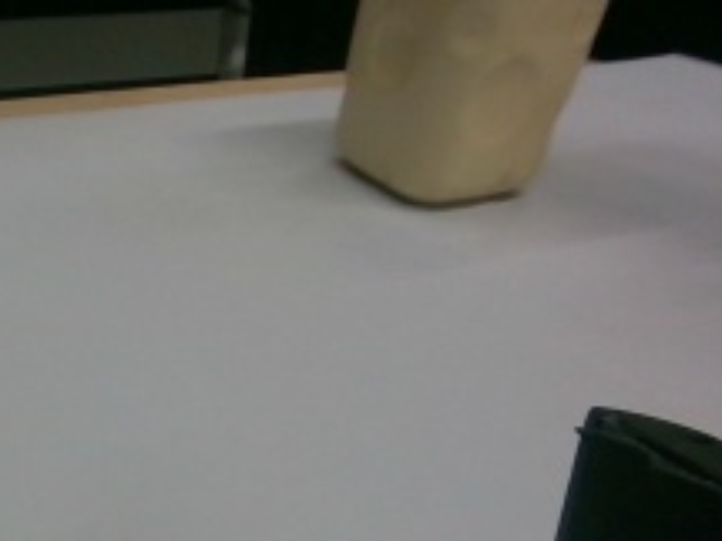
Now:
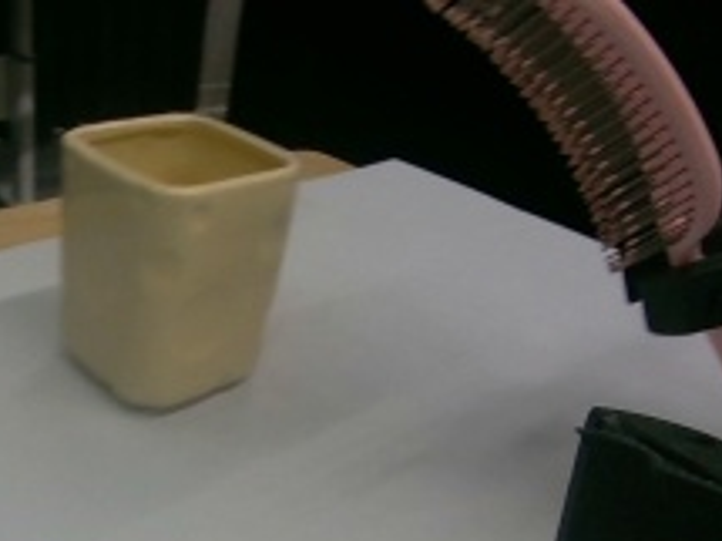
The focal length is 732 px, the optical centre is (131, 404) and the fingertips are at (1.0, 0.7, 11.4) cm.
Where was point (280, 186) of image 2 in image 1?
out of view
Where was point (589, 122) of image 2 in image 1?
out of view
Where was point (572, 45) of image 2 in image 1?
out of view
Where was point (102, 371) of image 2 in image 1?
[377, 171]
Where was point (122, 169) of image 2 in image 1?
out of view
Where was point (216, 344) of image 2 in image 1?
[511, 130]
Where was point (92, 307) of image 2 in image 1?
[376, 101]
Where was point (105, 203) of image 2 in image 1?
out of view
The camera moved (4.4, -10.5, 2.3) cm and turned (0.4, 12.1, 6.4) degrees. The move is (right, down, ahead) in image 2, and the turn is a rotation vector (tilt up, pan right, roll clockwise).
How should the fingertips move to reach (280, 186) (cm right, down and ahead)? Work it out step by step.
Same point in image 1: out of view, so can't triangulate
Depth by eye ≈ 30.1 cm
Right of the camera = (x − centre x) × depth ÷ focal length = (280 − 131) × 30.1 ÷ 732 = 6.1 cm
Down from the camera = (y − centre y) × depth ÷ focal length = (186 − 404) × 30.1 ÷ 732 = -9.0 cm
From the fingertips = (right, down, depth) − fingertips = (6.1, -9.0, 30.1) − (1.0, 0.7, 11.4) = (5.1, -9.7, 18.7) cm
If I closed now, would that point be between the fingertips? no
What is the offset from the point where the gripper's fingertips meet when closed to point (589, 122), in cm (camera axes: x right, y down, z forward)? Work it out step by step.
Same point in image 1: out of view, so can't triangulate
Depth by eye ≈ 22.8 cm
Right of the camera ≈ 14.4 cm
Down from the camera ≈ -8.9 cm
From the fingertips = (right, down, depth) − fingertips = (14.4, -8.9, 22.8) − (1.0, 0.7, 11.4) = (13.4, -9.6, 11.4) cm
If I closed now, would that point be between the fingertips? no
